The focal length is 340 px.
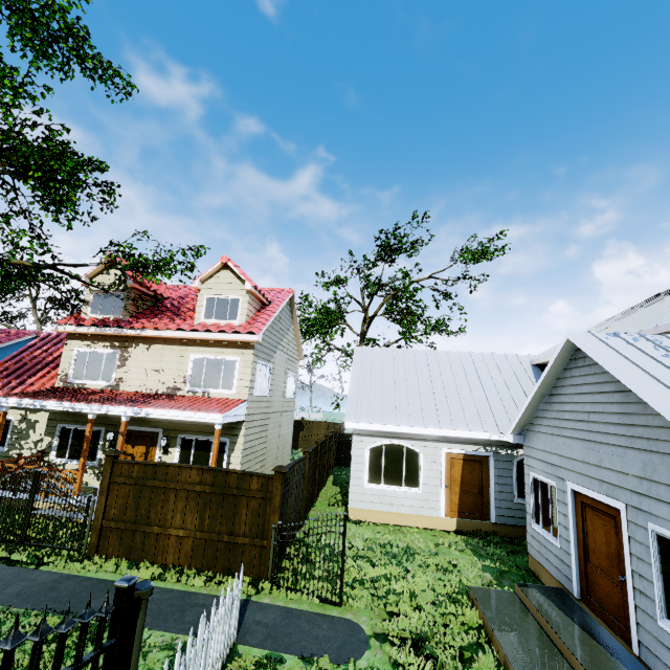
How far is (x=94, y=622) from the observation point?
6.04 meters

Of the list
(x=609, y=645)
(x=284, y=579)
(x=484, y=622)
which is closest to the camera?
(x=609, y=645)

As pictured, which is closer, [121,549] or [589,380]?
[589,380]

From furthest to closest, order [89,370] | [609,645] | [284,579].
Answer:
[89,370] > [284,579] > [609,645]

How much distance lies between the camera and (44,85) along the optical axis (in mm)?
7648

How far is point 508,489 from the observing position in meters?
11.3

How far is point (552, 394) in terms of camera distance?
8.20 m

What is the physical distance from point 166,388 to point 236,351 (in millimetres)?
3028

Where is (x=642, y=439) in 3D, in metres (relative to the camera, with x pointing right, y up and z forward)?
(4.99, -1.69, 5.44)

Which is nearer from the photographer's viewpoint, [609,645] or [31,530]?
[609,645]

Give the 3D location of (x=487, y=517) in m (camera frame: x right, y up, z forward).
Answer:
(5.12, -6.14, 11.26)

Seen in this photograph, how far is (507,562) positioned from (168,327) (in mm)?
13426

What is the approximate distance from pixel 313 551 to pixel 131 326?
10337 mm

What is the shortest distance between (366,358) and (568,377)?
841 centimetres

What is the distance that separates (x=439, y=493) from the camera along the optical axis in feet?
37.8

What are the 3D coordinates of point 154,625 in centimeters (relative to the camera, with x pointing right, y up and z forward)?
(-326, -525, 605)

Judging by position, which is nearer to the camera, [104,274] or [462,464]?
[462,464]

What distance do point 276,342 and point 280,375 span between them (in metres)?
1.82

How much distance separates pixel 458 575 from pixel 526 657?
10.2 feet

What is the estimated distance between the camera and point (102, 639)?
2754mm

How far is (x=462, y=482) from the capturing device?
11.6 metres

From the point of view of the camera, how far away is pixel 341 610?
6.97 meters

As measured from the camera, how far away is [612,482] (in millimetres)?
6004
